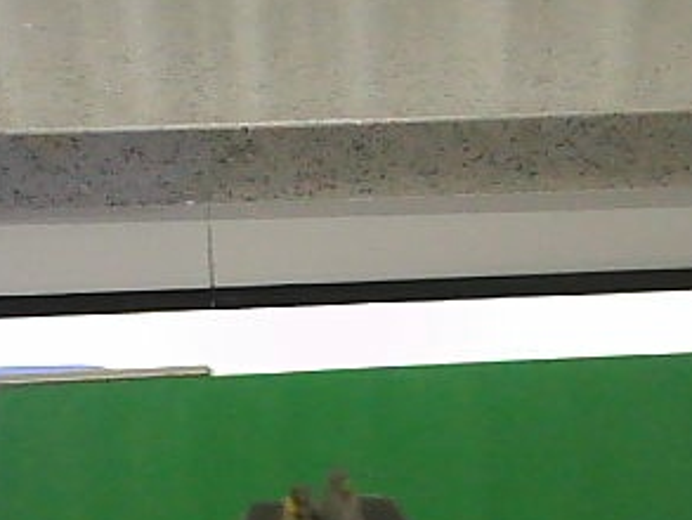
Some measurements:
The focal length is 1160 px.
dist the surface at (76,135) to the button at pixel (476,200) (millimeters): Not in view.
